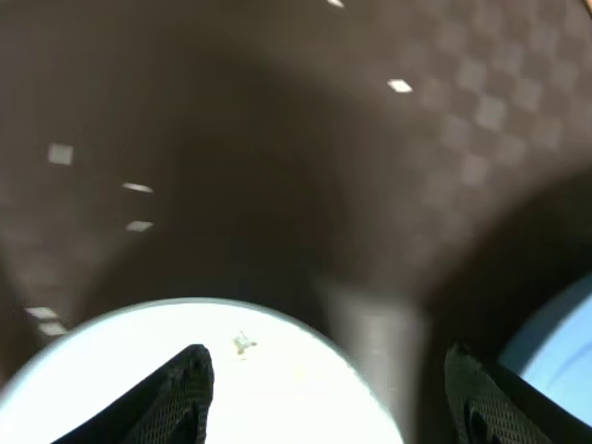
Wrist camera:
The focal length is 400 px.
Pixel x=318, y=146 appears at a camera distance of 6 inches.
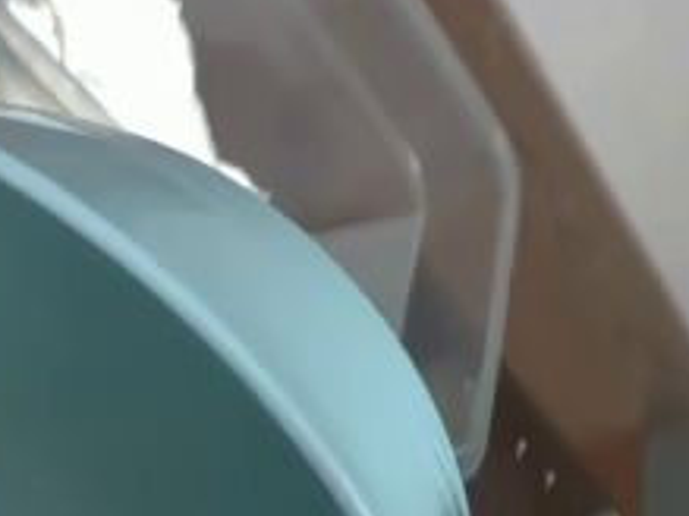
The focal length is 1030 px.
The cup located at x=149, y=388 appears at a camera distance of 5 inches.
